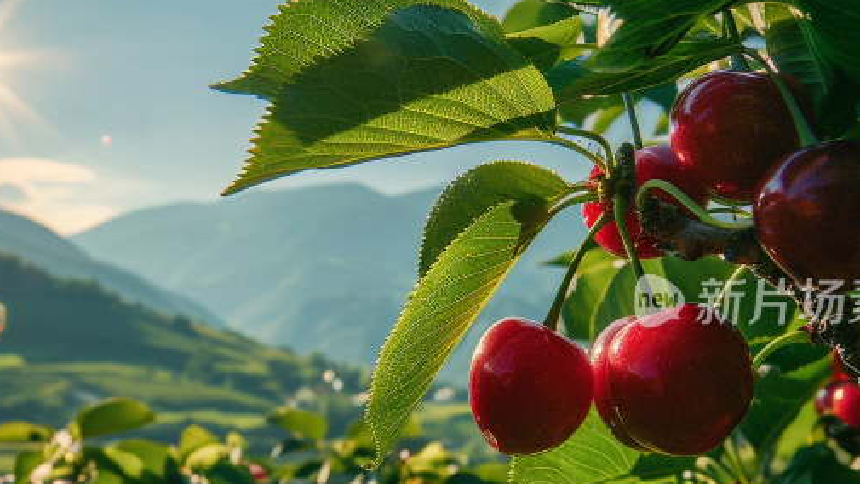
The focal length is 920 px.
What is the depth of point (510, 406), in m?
0.16
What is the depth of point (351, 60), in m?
0.14
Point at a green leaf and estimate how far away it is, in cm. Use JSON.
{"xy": [402, 97], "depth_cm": 14.8}
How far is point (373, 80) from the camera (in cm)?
14.6
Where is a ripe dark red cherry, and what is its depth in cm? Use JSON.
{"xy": [838, 212], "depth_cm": 12.2}
